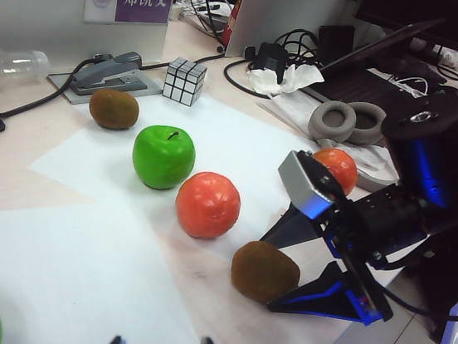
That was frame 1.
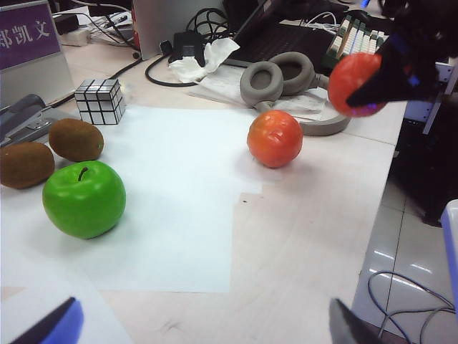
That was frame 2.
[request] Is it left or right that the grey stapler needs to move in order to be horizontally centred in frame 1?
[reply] right
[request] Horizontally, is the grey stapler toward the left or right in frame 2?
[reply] left
